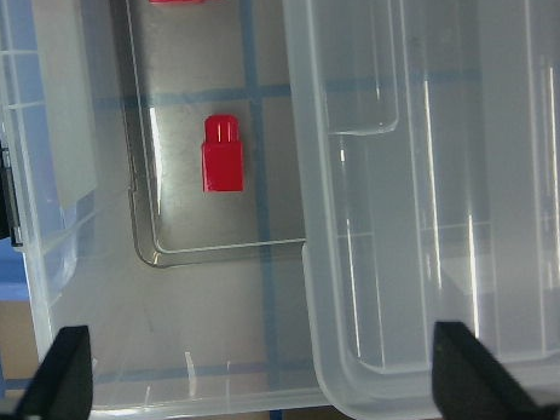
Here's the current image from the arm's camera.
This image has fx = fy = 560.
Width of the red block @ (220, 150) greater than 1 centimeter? yes
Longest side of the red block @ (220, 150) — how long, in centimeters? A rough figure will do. 6
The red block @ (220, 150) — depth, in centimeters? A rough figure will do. 42
